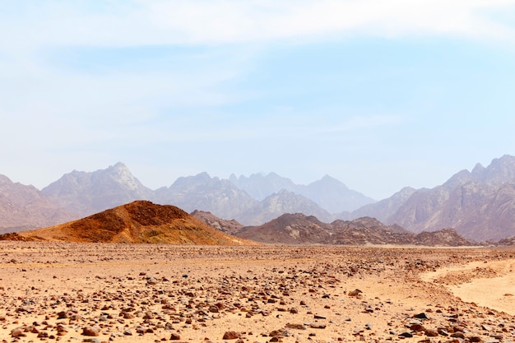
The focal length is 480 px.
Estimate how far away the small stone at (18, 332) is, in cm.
1112.5
